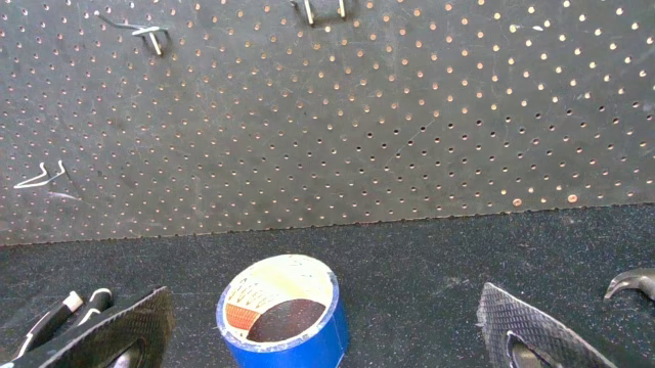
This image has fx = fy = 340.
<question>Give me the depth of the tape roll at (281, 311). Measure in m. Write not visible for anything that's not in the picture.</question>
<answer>0.291</answer>
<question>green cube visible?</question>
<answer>No.</answer>
